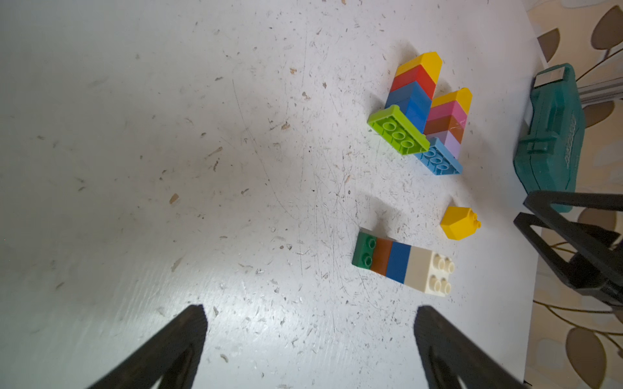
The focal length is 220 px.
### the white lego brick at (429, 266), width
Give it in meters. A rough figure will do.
0.04

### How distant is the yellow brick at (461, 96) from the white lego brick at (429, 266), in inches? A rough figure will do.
8

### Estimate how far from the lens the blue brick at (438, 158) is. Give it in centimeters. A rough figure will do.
26

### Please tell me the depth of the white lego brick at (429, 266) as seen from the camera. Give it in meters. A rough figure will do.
0.17

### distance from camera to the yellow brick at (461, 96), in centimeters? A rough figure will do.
26

